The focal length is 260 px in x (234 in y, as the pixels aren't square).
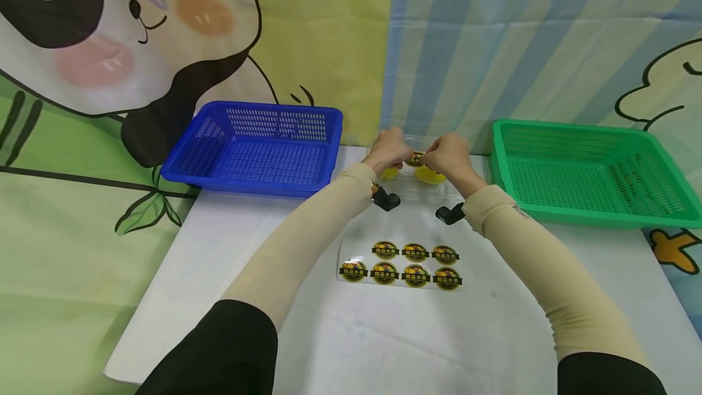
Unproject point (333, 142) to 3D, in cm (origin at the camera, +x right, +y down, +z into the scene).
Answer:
(-4.4, -13.7, 57.0)

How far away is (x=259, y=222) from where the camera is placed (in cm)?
57.3

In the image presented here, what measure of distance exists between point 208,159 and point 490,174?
69.4cm

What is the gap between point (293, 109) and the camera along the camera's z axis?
24.84 inches

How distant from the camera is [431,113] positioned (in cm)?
56.8

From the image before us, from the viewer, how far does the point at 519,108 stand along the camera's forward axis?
0.57m

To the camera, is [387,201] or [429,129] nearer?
[387,201]

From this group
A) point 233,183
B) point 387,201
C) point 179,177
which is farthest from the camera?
point 233,183

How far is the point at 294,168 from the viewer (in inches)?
25.42

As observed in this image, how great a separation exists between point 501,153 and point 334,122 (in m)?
0.37

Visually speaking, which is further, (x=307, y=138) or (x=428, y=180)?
(x=307, y=138)

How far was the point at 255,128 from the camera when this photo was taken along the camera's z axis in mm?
683

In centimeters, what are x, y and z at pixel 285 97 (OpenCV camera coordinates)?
(-16.1, -26.6, 61.0)

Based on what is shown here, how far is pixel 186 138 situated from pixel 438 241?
602 millimetres

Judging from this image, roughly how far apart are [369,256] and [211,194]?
40.1 centimetres

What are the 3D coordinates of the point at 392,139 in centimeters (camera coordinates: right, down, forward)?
(6.7, -11.4, 45.0)

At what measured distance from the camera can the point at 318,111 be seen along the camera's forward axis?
63.0cm

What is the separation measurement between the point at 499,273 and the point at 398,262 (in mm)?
202

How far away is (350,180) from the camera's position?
0.36m

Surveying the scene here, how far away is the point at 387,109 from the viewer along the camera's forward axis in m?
0.57

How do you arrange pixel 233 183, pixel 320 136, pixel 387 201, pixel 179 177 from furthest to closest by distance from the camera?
1. pixel 320 136
2. pixel 233 183
3. pixel 179 177
4. pixel 387 201

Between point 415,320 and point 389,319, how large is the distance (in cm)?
4.7
